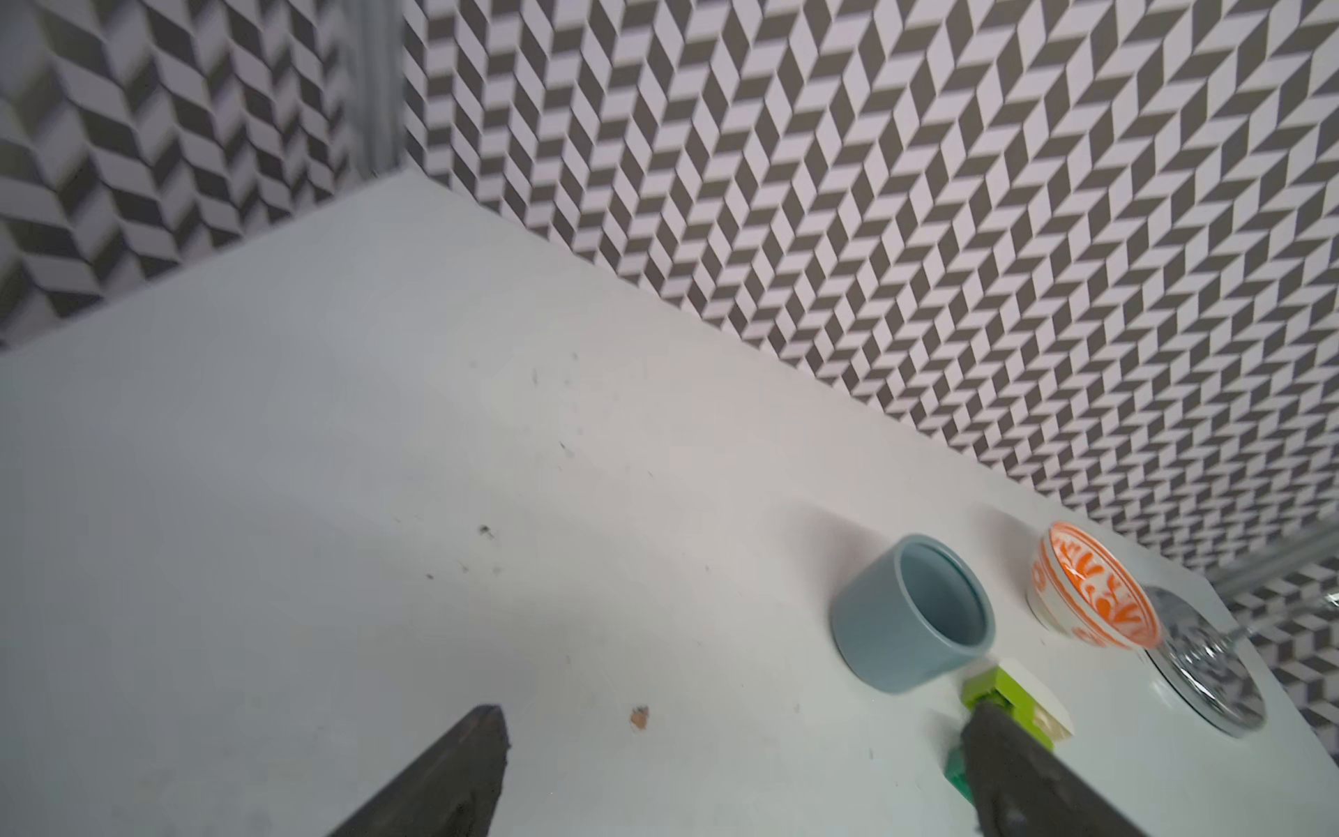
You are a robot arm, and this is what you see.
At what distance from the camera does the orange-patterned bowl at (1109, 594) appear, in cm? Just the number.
44.4

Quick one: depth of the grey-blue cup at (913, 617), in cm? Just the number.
26.6

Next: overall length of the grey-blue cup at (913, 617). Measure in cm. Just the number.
10.0

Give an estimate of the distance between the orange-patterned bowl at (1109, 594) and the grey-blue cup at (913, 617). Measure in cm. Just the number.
32.1

